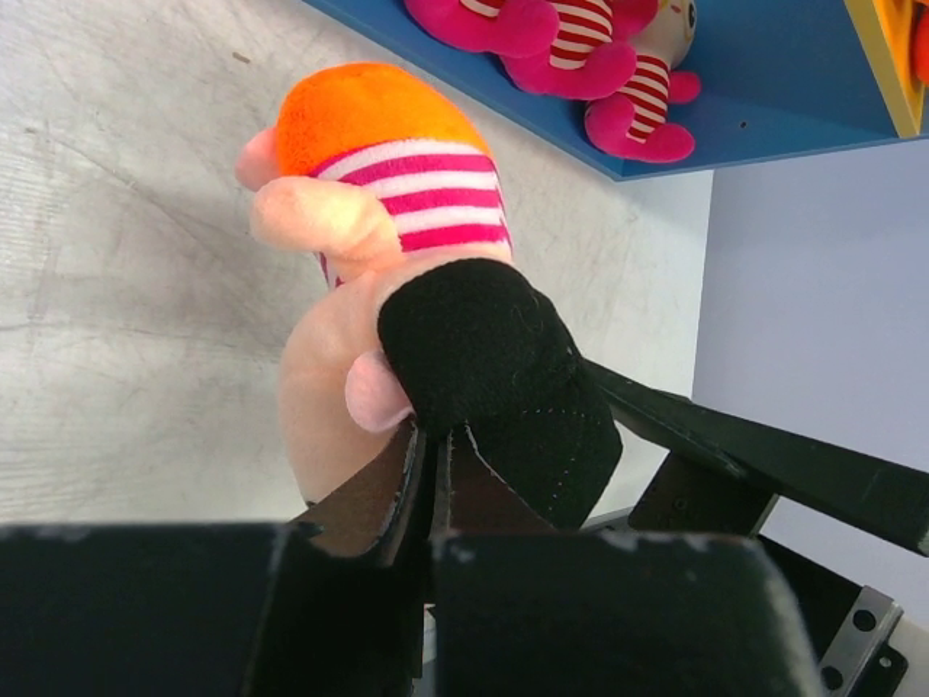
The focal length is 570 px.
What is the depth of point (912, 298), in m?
0.727
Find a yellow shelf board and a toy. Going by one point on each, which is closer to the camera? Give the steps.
Yellow shelf board: at (881, 22), depth ≈ 32.4 cm
Toy: at (372, 174), depth ≈ 16.9 cm
Comparison: 16.9 < 32.4
Closer to the camera: toy
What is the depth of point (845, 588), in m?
0.189
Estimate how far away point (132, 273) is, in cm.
30.6
